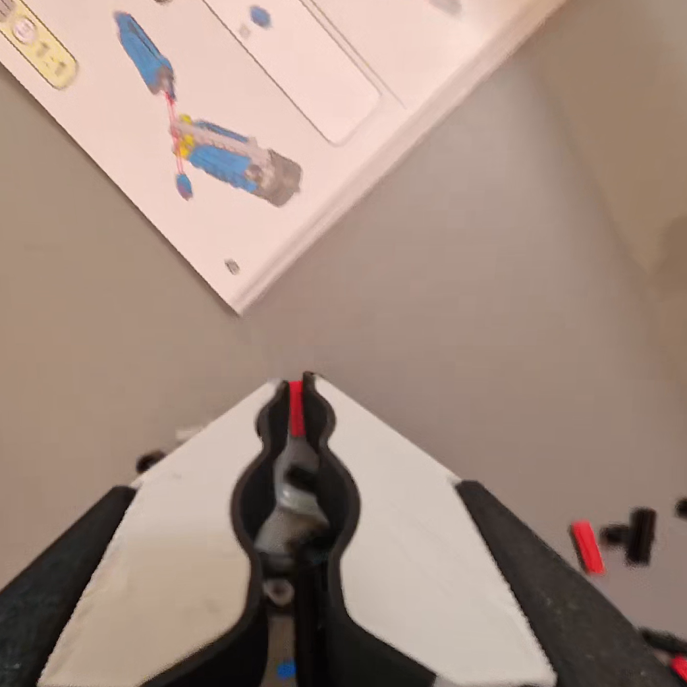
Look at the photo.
Would you say the surface at column 160, row 647 or the surface at column 70, row 284 is farther from the camera?
[1] the surface at column 160, row 647 [2] the surface at column 70, row 284
=> [2]
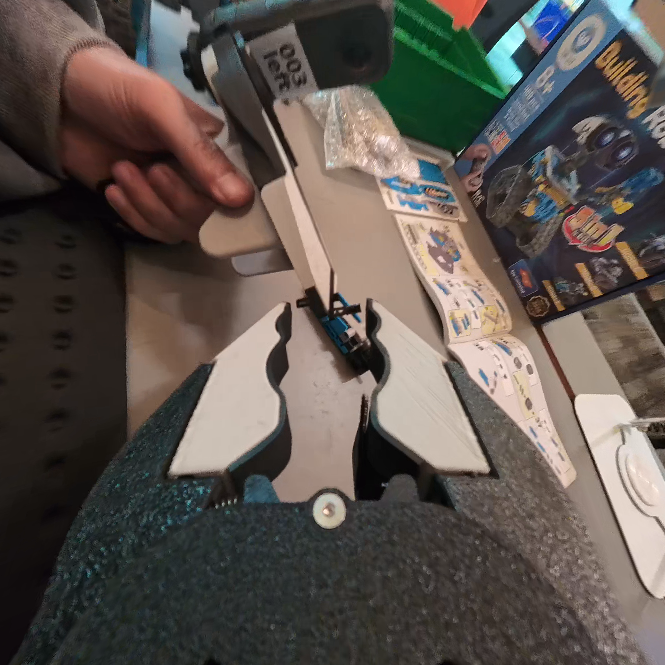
Would you say the surface at column 277, row 130 or the surface at column 331, row 246 is farther from the camera?
[1] the surface at column 277, row 130 [2] the surface at column 331, row 246
=> [2]
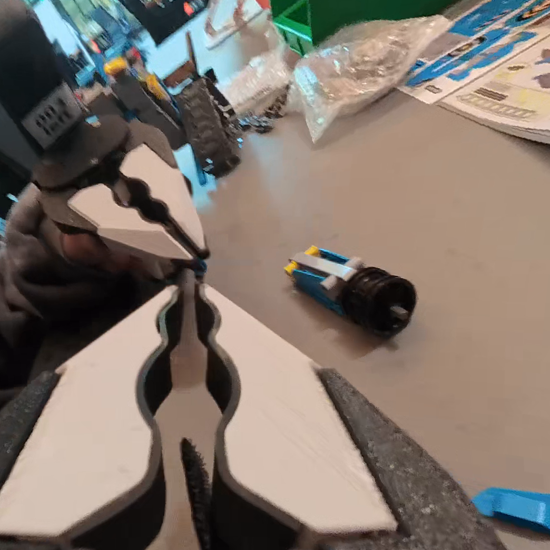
Would you say the surface at column 475, row 499 or the surface at column 84, row 69 is farther from the camera?
[1] the surface at column 475, row 499 [2] the surface at column 84, row 69
=> [2]
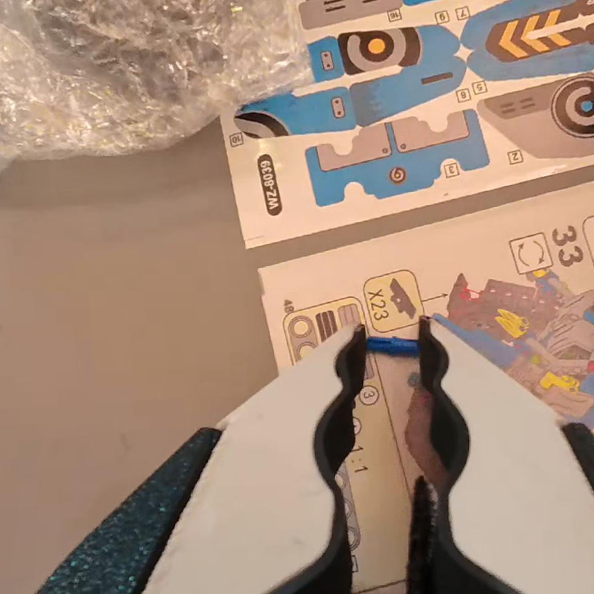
Would you say the surface at column 186, row 206 or the surface at column 174, row 67 is farther from the camera?
[1] the surface at column 174, row 67 [2] the surface at column 186, row 206
=> [2]
